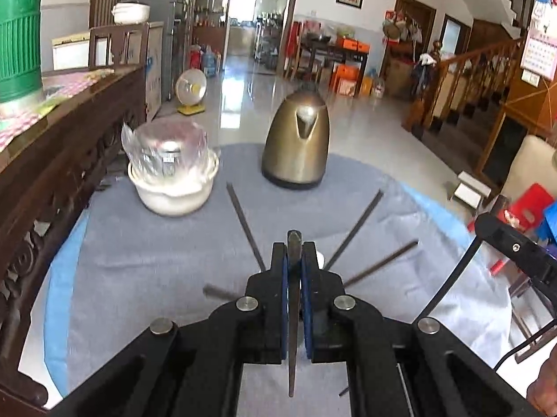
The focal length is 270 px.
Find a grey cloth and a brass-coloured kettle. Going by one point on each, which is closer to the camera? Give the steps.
Grey cloth: at (145, 264), depth ≈ 38.0 cm
Brass-coloured kettle: at (295, 152), depth ≈ 58.0 cm
Comparison: 38.0 < 58.0
Answer: grey cloth
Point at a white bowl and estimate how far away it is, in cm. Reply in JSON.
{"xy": [125, 14], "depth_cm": 153.9}
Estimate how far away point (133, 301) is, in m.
0.320
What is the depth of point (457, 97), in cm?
287.0
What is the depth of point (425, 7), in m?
3.917
